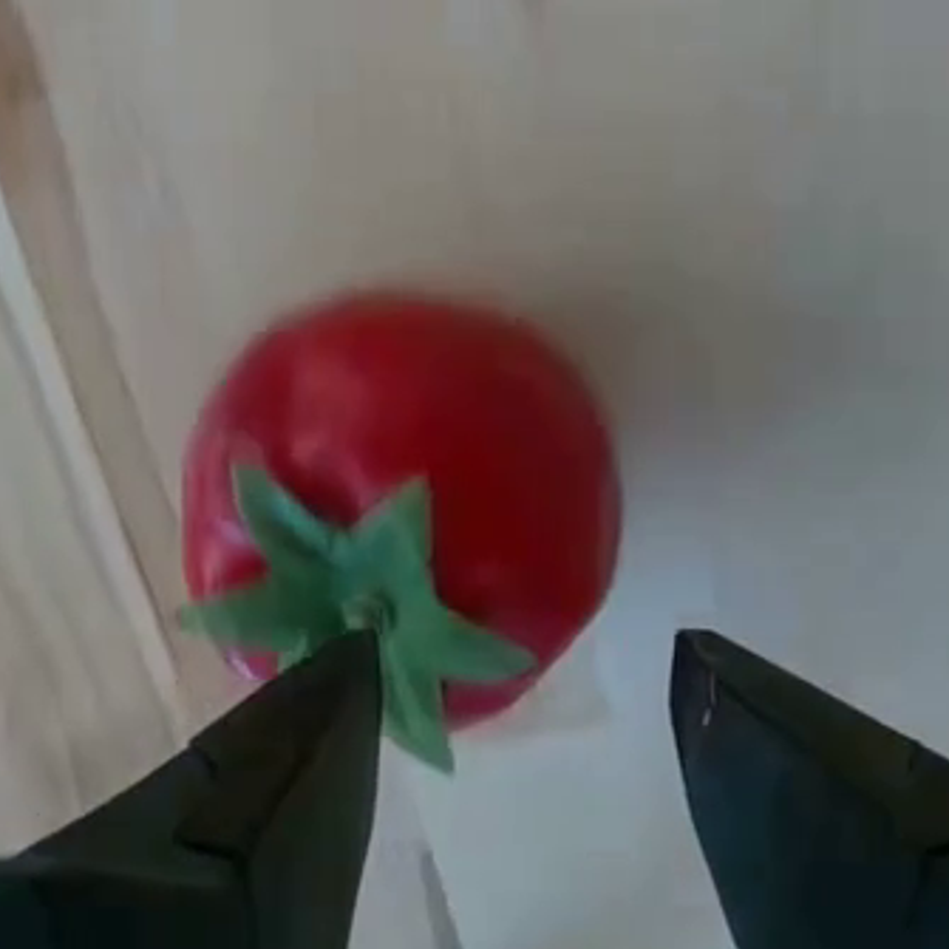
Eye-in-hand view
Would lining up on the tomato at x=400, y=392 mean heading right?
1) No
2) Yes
1

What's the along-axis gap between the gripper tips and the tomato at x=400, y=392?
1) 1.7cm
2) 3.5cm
2

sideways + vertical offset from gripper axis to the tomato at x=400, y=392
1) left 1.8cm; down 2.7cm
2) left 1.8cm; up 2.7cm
2

